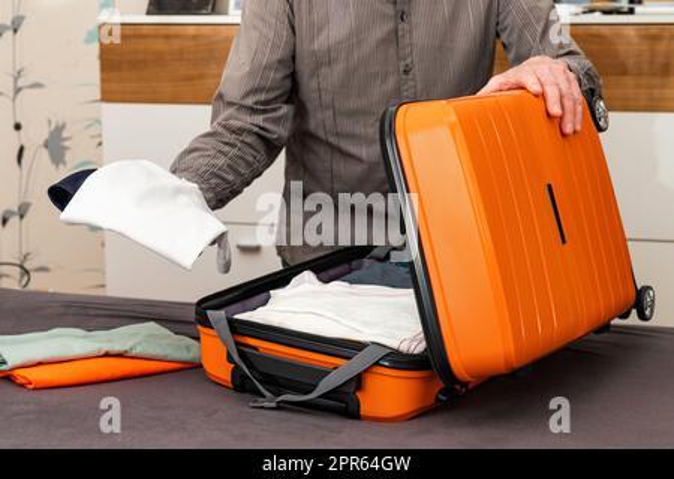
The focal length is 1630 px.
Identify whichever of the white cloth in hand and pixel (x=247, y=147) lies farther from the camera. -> pixel (x=247, y=147)
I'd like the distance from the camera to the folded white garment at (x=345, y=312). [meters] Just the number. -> 2.55
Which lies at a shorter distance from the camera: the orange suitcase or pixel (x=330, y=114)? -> orange suitcase
